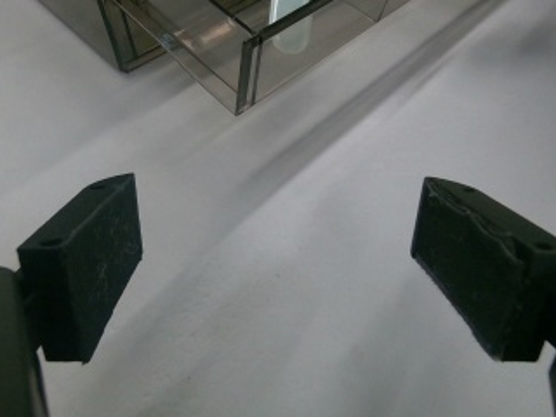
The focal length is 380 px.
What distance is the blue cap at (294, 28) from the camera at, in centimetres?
Around 11.2 centimetres.
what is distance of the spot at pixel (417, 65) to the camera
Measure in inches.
Around 7.7 inches.
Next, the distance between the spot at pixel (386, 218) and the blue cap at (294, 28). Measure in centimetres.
Around 7.6 centimetres.
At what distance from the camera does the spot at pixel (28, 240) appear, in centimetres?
Around 6.8 centimetres.
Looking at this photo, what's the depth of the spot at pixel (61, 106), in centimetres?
Around 16.3 centimetres.
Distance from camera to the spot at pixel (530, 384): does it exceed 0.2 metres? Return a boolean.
False
